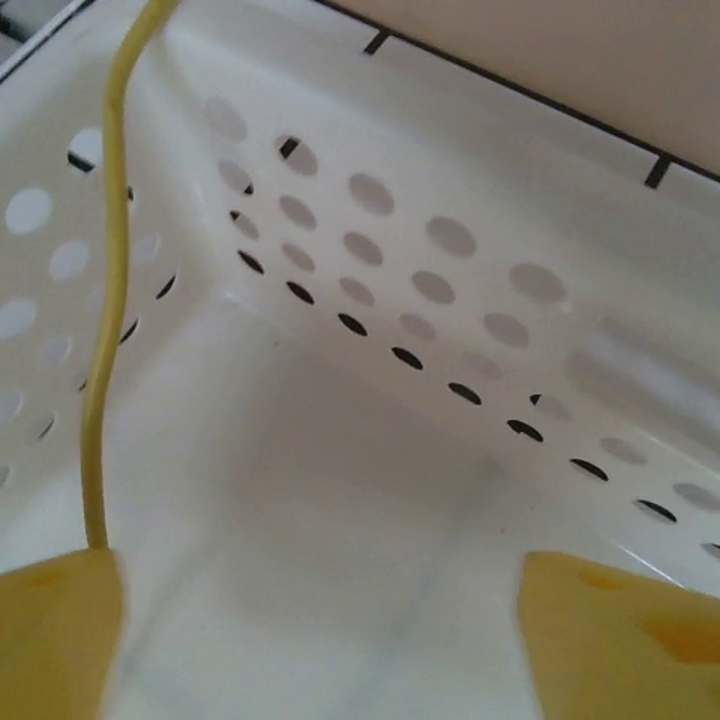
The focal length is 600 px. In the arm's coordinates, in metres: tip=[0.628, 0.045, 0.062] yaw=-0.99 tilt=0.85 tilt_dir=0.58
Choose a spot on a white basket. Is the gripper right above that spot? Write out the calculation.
White basket: at (332, 506)
Spot straight below the gripper: (319, 588)
Gap right in the image ≈ 0.003 m
Gap up in the image ≈ 0.019 m
Image right, in the arm's axes = (cos(yaw), sin(yaw)) = (cos(-0.99), sin(-0.99)) = (0.549, -0.836)
Image up, in the arm's axes = (-sin(yaw), cos(yaw)) = (0.836, 0.549)
Move = gap right × image right + gap up × image up = 0.003 × (0.549, -0.836) + 0.019 × (0.836, 0.549) = (0.018, 0.008) m
Target = tip + move = (0.628, 0.045) + (0.018, 0.008) = (0.646, 0.053) m
Length of the move = √(0.018² + 0.008²) = 0.01970 m
Lined up (within 0.02 m)? 0.01970 < 0.02, so yes
